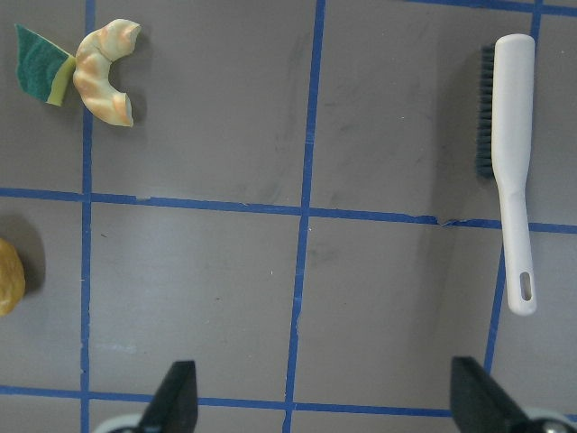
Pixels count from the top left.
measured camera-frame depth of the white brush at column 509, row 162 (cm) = 42
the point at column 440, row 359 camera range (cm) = 50
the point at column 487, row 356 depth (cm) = 50
